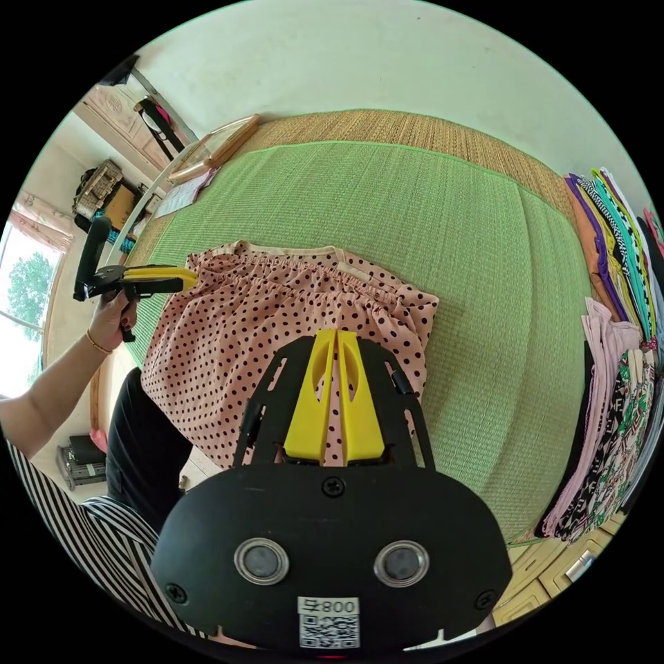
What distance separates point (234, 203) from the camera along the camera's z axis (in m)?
0.360

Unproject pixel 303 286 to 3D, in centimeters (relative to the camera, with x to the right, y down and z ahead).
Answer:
(-4.3, -7.1, 26.4)

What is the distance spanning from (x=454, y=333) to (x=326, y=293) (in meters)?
0.173

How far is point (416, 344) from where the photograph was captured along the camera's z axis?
205 millimetres

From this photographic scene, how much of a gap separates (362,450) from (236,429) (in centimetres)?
24.9

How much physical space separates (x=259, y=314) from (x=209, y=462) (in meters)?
1.133

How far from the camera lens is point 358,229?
0.901ft

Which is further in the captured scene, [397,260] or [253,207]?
[253,207]

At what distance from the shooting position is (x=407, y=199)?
0.268 meters

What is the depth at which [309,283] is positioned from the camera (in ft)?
0.862

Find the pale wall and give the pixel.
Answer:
[360,62]

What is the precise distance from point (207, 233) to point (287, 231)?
0.759 ft

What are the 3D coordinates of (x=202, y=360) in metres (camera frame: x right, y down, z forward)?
(-0.220, 0.039, 0.277)

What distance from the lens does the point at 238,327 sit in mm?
265

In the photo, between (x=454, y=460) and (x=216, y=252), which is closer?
(x=454, y=460)

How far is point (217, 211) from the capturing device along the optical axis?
1.215ft

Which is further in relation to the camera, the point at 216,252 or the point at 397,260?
the point at 216,252

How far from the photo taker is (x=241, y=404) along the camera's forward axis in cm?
24.4
